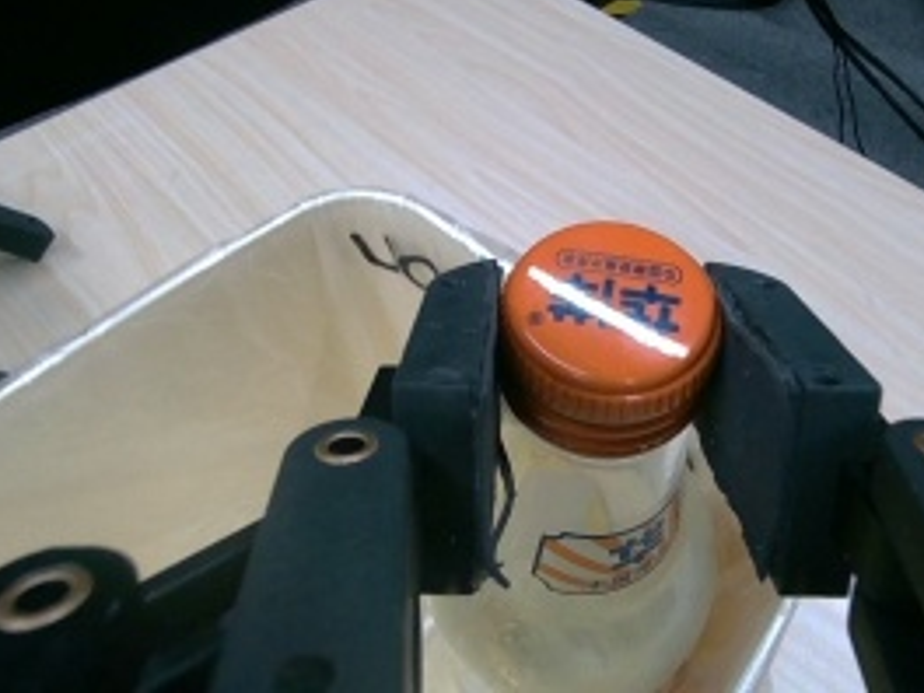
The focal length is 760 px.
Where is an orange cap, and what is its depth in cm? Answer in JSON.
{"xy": [610, 316], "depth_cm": 9.1}
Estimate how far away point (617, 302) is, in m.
0.092
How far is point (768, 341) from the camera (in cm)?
8.3
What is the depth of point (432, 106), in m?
0.462
